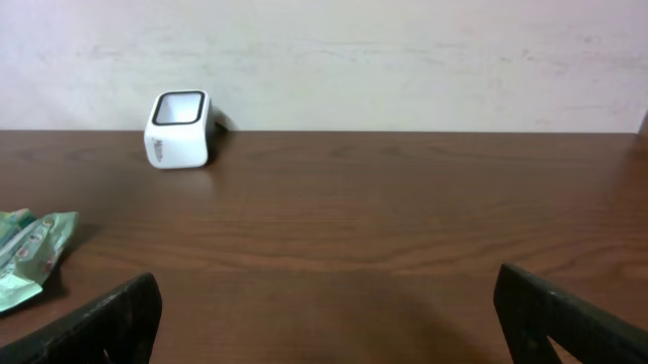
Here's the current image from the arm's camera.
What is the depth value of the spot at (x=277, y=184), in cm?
approximately 45.9 cm
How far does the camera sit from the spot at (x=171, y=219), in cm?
approximately 39.4 cm
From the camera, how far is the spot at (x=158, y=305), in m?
approximately 0.094 m
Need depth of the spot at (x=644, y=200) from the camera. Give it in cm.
approximately 41.4 cm
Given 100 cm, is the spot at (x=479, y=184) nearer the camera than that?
yep
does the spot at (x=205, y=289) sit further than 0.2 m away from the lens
yep
